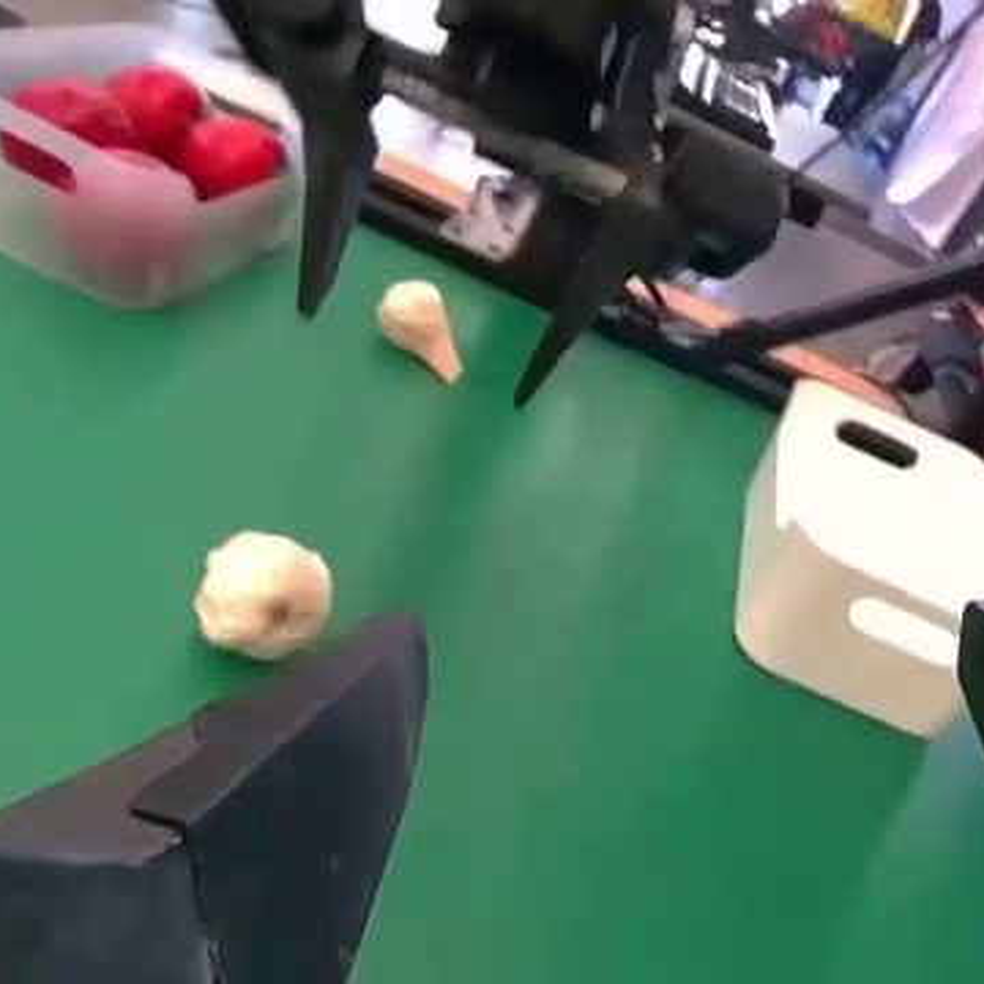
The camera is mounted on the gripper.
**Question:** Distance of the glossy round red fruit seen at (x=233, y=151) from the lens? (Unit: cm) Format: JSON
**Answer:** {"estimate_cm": 51.3}

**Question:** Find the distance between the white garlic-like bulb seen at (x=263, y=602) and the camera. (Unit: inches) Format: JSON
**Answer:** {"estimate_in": 12.2}

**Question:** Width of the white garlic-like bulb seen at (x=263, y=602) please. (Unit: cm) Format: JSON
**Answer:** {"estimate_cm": 4.5}

